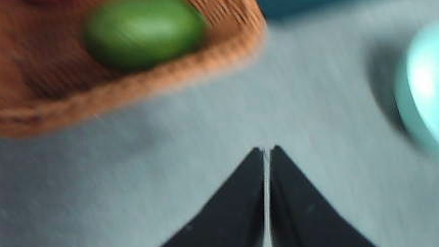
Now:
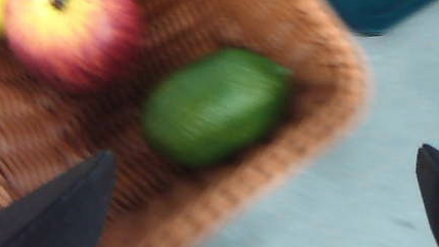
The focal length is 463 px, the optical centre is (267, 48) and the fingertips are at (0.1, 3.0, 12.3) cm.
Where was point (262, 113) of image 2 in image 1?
[181, 37]
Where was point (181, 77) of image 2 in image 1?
[126, 0]
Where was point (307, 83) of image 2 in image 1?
[219, 30]
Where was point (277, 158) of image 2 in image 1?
[187, 66]
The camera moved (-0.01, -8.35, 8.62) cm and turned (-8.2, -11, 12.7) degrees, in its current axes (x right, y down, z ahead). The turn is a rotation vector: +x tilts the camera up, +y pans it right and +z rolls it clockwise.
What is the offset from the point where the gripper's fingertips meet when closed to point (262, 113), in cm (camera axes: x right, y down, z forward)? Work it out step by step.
In image 1: (181, 37)
Lens distortion: small
With the camera's turn undone = (181, 37) rotated by (8.2, 11, -12.7) degrees = (262, -19)
Disparity in y = -19 - 113 = -132 px
Pixels from centre = -19 - 48 = -67 px
Depth = (focal length * move down - pixels from centre * move ahead) / disparity = (463 * (-8.35) - (-67) * 8.62) / (-132) = (-3866.05 - (-577.54)) / (-132) = -3288.51 / (-132) = 24.9 cm
Right of the camera = (x - centre x) * depth / focal length = (262 - 267) * 24.9 / 463 = -0.3 cm
Down from the camera = (y - centre y) * depth / focal length = (113 - 48) * 24.9 / 463 = 3.5 cm
Offset = (right, down, depth) - fingertips = (-0.3, 3.5, 24.9) - (0.1, 3.0, 12.3) = (-0.4, 0.5, 12.6) cm
Would the fingertips close on that exact spot? no
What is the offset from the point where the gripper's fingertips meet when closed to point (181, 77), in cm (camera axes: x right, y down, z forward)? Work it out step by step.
In image 1: (126, 0)
Lens distortion: small
With the camera's turn undone = (126, 0) rotated by (8.2, 11, -12.7) degrees = (202, -42)
Disparity in y = -42 - 77 = -119 px
Pixels from centre = -42 - 48 = -90 px
Depth = (focal length * move down - pixels from centre * move ahead) / disparity = (463 * (-8.35) - (-90) * 8.62) / (-119) = (-3866.05 - (-775.8)) / (-119) = -3090.25 / (-119) = 26.0 cm
Right of the camera = (x - centre x) * depth / focal length = (181 - 267) * 26.0 / 463 = -4.8 cm
Down from the camera = (y - centre y) * depth / focal length = (77 - 48) * 26.0 / 463 = 1.6 cm
Offset = (right, down, depth) - fingertips = (-4.8, 1.6, 26.0) - (0.1, 3.0, 12.3) = (-4.9, -1.4, 13.7) cm
Would the fingertips close on that exact spot? no
